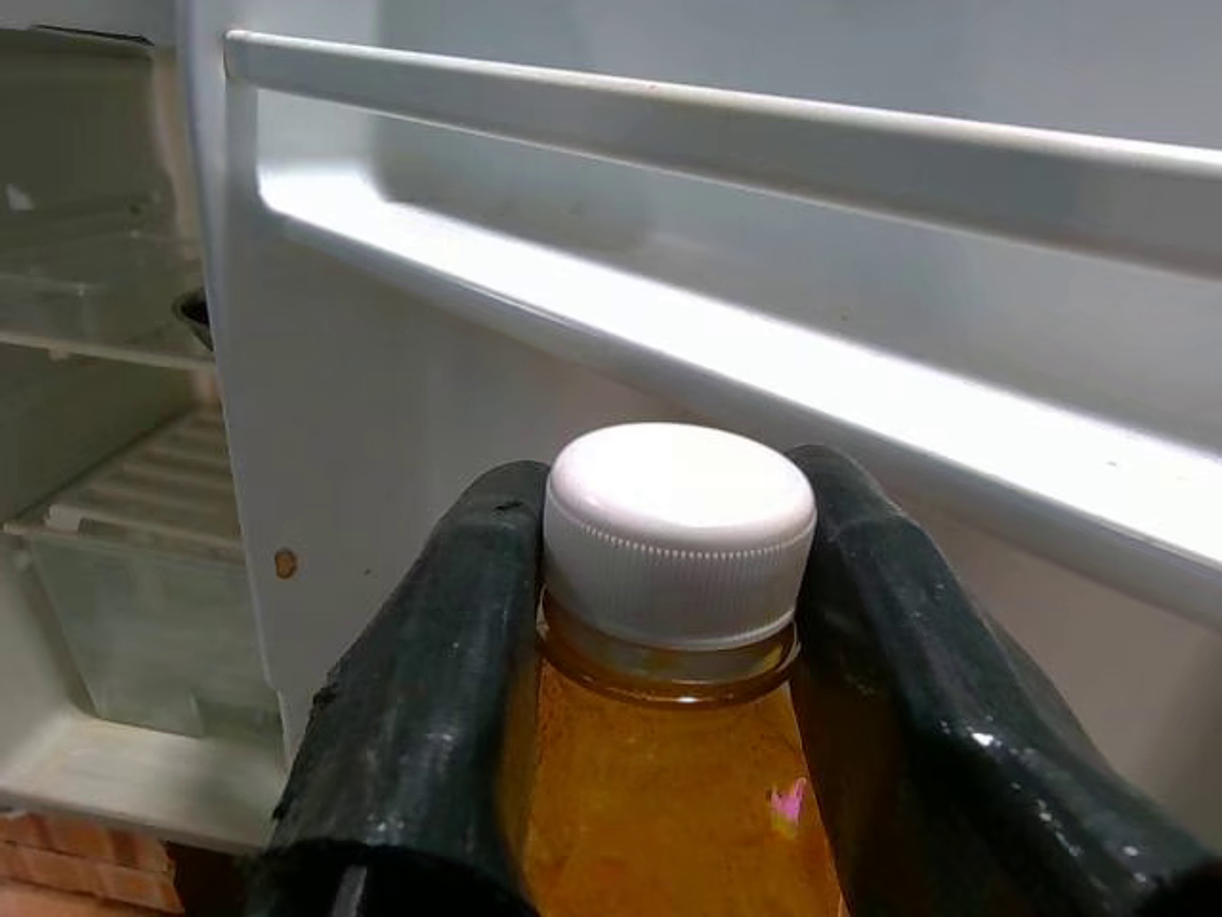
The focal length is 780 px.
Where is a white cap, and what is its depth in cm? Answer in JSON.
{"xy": [676, 524], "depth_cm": 7.0}
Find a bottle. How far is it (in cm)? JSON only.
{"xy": [676, 810], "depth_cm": 8.4}
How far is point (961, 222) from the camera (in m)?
0.109
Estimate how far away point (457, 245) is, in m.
0.214
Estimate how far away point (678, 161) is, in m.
0.140
